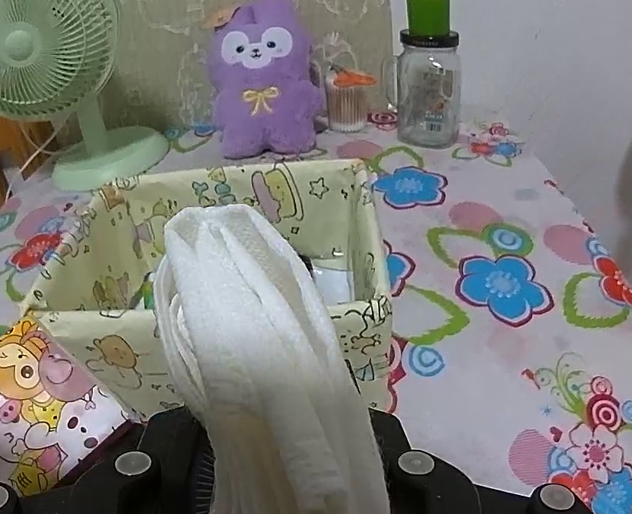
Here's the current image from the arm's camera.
Question: What's the camera depth reading for the spot at (570, 243), in millimeters? Roughly is fine. Digits only.
Answer: 391

Question: What's the distance to the spot at (55, 70) from the camera position, in millimeters? Roughly is fine. Digits only.
Answer: 420

Question: So how far away from us is the spot at (236, 263) in this picture, in millimeters? Roughly is fine. Digits only.
Answer: 72

Question: How far does the spot at (416, 490) lie from the point of view of this shot, in millimeters? Roughly is fine. Digits only.
Answer: 71

Question: Which is further off, the spot at (257, 77) or the spot at (621, 384)?
Answer: spot at (257, 77)

Question: Give me the depth of the spot at (410, 408). Answer in millimeters. Roughly is fine. Digits only.
Answer: 272

Question: Find the distance between the spot at (621, 384) and the spot at (55, 70). Answer in millimeters. Roughly is fine. Digits only.
Answer: 589

